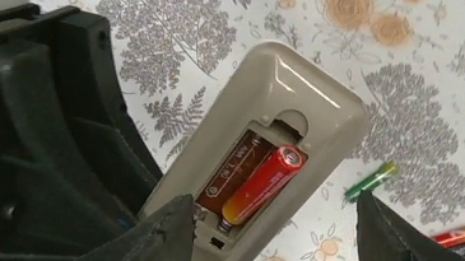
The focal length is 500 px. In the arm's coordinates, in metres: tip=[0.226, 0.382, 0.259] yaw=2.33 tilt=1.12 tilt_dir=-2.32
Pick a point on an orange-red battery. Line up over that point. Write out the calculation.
Orange-red battery: at (286, 161)
Going straight down, the gripper lands at: (288, 217)
Offset right in the picture ≈ 0.001 m
Offset up in the picture ≈ 0.017 m
Picture right, in the arm's axes = (cos(yaw), sin(yaw)) = (cos(2.33), sin(2.33)) = (-0.688, 0.725)
Picture up, in the arm's axes = (-sin(yaw), cos(yaw)) = (-0.725, -0.688)
Move = offset right × picture right + offset up × picture up = 0.001 × (-0.688, 0.725) + 0.017 × (-0.725, -0.688) = (-0.013, -0.011) m
Target = tip + move = (0.226, 0.382) + (-0.013, -0.011) = (0.213, 0.371) m
Length of the move = √((-0.013)² + (-0.011)²) = 0.017 m
Lined up before moving (within 0.02 m)? 0.017 < 0.02, so yes
